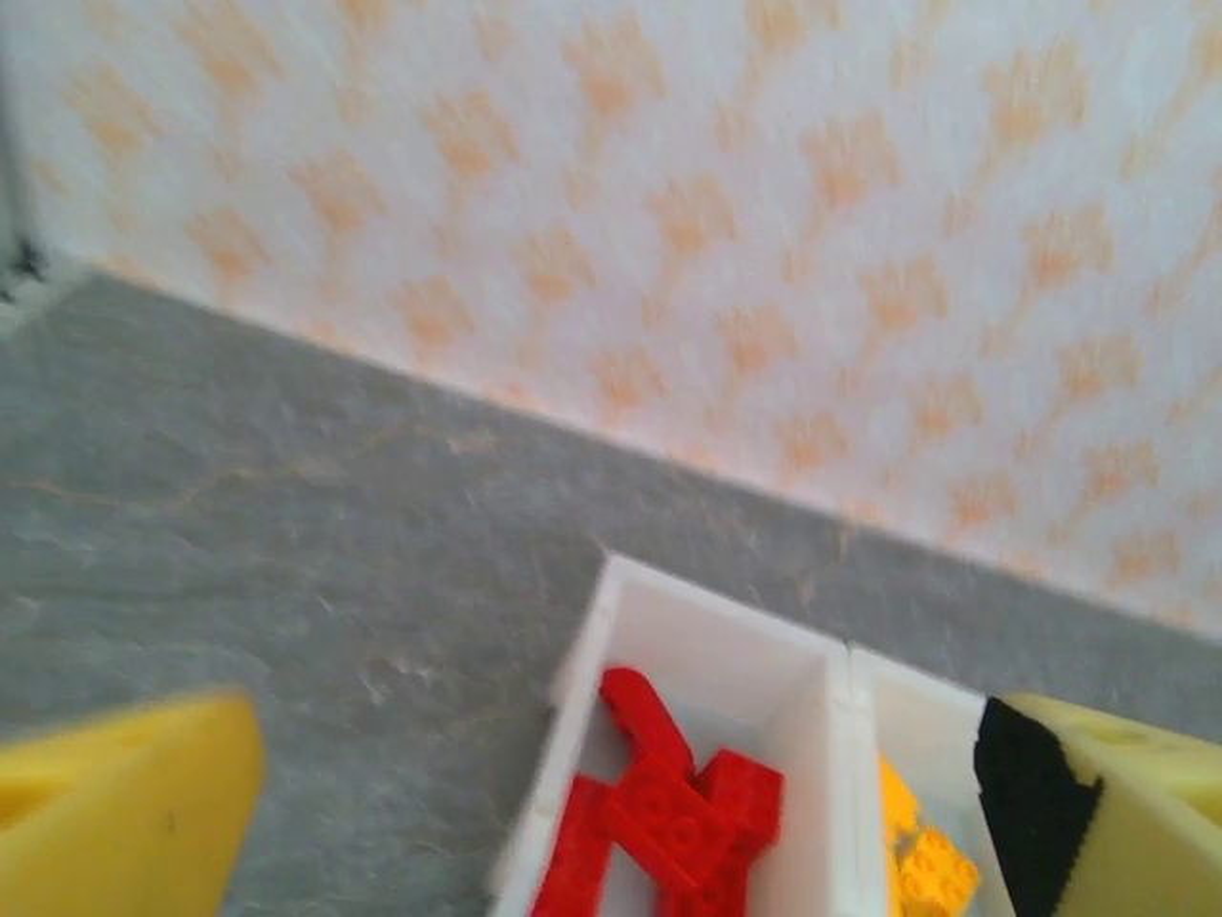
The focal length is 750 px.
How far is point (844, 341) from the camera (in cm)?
49.7
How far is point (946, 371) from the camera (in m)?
0.503
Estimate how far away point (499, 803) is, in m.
0.328
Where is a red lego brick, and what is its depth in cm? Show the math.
Pixel: (638, 711)
Edges: (613, 668), (669, 766)
Size in the image = √((669 − 613)² + (766 − 668)²) = 113 px
Real size ≈ 5.1 cm
Depth = focal length × real size / size in the image = 750 × 5.1 / 113 = 33.8 cm
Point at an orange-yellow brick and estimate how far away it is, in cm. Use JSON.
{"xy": [940, 879], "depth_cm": 35.2}
